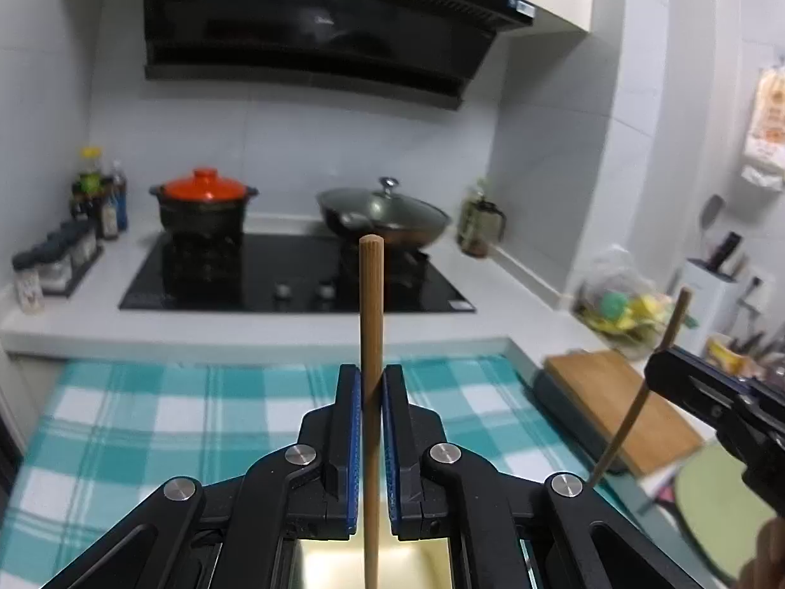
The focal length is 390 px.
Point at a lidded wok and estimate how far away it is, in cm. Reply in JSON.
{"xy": [382, 218], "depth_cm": 81.8}
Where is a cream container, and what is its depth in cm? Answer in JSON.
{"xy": [332, 574], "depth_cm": 34.1}
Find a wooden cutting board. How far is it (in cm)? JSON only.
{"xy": [618, 402], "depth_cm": 55.9}
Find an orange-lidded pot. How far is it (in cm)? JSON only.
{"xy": [204, 206], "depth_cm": 73.8}
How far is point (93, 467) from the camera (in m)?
0.382
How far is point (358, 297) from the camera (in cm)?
82.6
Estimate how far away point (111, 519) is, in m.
0.327
